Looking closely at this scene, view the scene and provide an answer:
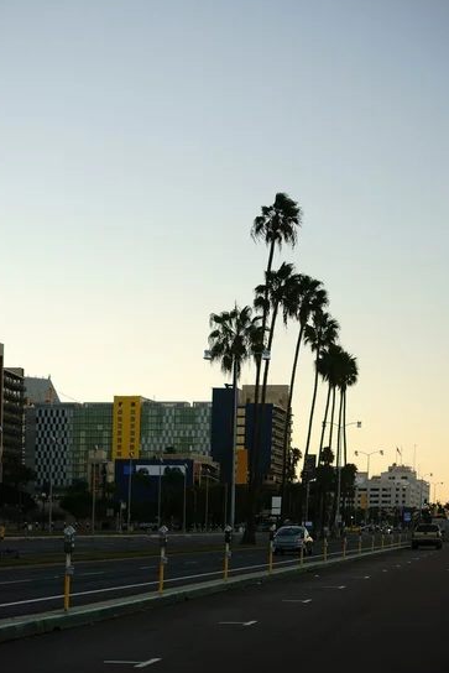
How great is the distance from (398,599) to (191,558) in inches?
974

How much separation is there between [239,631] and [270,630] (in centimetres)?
56

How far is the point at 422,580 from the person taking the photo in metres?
34.5

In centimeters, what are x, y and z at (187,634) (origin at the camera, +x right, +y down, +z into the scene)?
(-54, 434, 1692)

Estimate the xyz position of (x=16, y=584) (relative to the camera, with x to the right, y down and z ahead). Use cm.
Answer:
(-515, 615, 2877)

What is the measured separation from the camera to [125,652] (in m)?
14.4

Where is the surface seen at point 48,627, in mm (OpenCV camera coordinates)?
(-2562, 4249, 16931)

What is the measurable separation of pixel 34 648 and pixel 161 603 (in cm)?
788

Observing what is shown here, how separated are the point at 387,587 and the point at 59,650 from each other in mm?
17478

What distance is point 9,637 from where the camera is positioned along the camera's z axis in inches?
618

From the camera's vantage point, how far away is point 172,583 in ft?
96.4

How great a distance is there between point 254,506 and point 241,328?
1185 centimetres

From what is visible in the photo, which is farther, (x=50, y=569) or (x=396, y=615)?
(x=50, y=569)

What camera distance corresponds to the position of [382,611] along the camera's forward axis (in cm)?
2192

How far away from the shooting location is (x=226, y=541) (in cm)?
2944

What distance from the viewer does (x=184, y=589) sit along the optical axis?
81.4ft

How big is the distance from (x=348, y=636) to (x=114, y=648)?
385 centimetres

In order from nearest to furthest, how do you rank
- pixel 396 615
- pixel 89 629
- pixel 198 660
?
pixel 198 660
pixel 89 629
pixel 396 615

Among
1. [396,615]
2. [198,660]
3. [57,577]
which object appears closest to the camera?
[198,660]

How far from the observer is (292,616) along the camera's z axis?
2042 cm

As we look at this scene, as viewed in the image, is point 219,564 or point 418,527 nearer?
point 219,564

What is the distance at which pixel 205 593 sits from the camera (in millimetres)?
25882

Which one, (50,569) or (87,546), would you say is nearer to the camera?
(50,569)
